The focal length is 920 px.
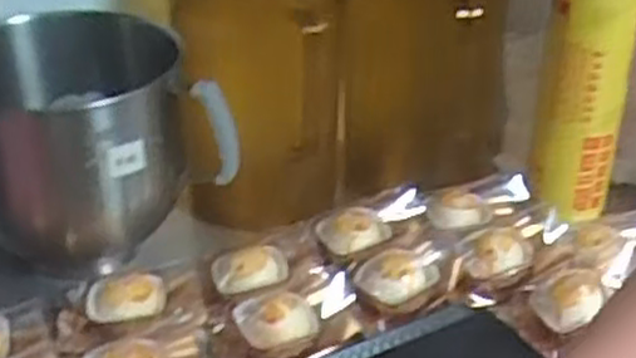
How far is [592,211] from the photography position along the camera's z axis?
3.392ft

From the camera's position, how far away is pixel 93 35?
99.4cm

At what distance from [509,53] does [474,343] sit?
1.263 ft

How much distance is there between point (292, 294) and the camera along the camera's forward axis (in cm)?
85.9

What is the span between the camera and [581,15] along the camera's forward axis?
89.8 centimetres

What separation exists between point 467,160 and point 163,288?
1.537 ft

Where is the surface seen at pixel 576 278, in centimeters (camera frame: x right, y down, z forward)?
(24.1, 9.2, 85.7)

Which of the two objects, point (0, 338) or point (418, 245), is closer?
point (0, 338)

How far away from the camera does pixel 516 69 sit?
3.591 feet

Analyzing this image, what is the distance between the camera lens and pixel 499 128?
1.161 m

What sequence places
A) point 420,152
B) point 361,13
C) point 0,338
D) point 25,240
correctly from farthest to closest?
point 420,152 → point 361,13 → point 25,240 → point 0,338

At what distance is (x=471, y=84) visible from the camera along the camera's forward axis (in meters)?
1.061

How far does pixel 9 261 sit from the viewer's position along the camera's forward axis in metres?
0.971

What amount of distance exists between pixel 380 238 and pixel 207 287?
0.611 ft

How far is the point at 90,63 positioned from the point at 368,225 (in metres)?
0.343

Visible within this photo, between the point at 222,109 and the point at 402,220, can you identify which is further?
the point at 402,220

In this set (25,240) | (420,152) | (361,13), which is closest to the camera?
(25,240)

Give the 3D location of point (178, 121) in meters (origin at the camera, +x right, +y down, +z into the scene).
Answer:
(-0.138, -0.057, 0.921)

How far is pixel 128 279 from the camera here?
87.6 centimetres

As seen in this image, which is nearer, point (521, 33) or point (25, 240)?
point (25, 240)

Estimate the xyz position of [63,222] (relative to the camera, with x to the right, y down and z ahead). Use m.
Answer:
(-0.245, 0.042, 0.892)

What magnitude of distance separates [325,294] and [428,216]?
151mm

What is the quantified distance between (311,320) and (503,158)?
471 mm
